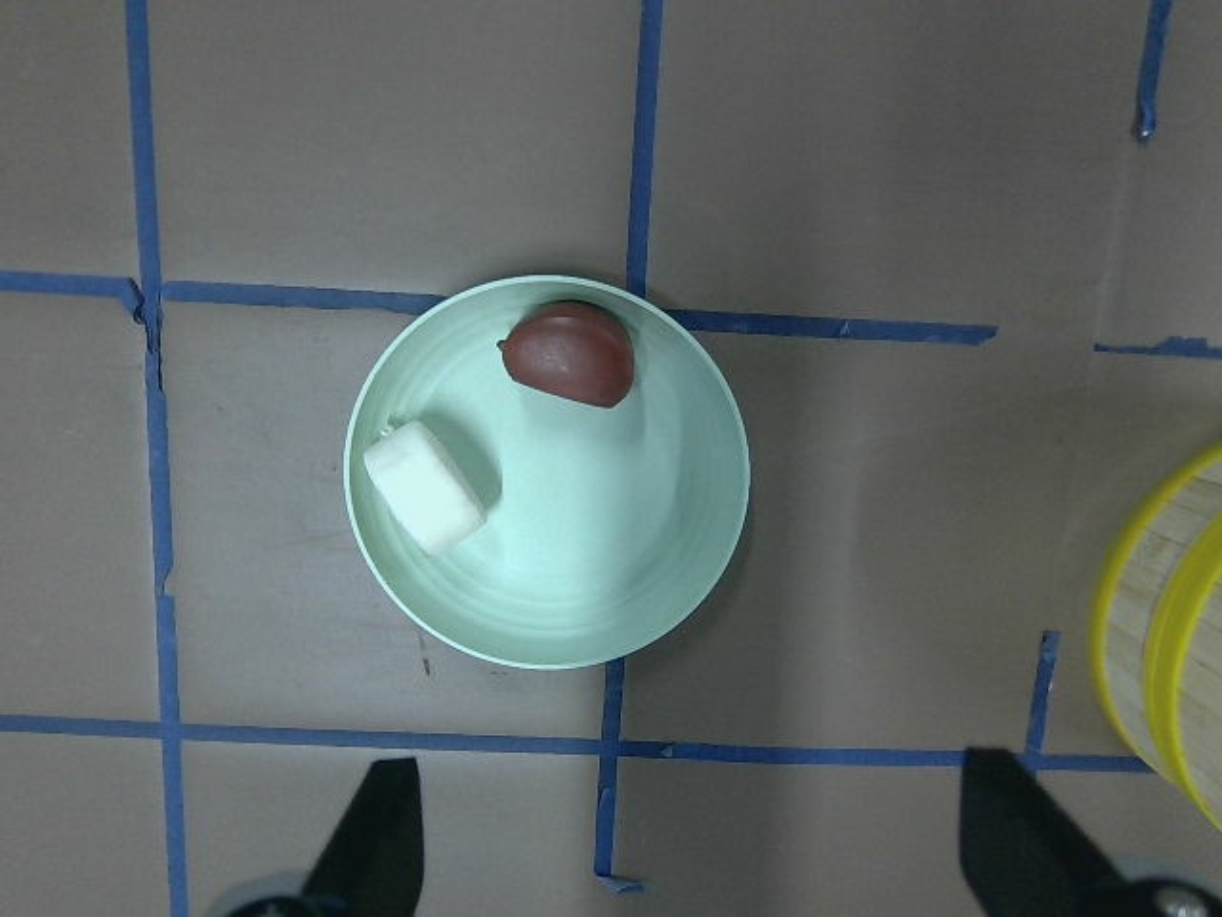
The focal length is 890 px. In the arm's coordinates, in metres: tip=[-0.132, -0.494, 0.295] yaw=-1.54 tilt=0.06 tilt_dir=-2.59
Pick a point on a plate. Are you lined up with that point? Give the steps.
Plate: at (617, 505)
Spot straight below the gripper: (626, 475)
Offset right in the picture ≈ -0.004 m
Offset up in the picture ≈ -0.015 m
Picture right, in the arm's axes = (cos(yaw), sin(yaw)) = (cos(-1.54), sin(-1.54)) = (0.031, -1.000)
Picture up, in the arm's axes = (-sin(yaw), cos(yaw)) = (1.000, 0.031)
Move = offset right × picture right + offset up × picture up = -0.004 × (0.031, -1.000) + (-0.015) × (1.000, 0.031) = (-0.015, 0.004) m
Target = tip + move = (-0.132, -0.494) + (-0.015, 0.004) = (-0.147, -0.490) m
Distance to move = √((-0.015)² + 0.004²) = 0.016 m
Lined up (within 0.02 m)? 0.016 < 0.02, so yes
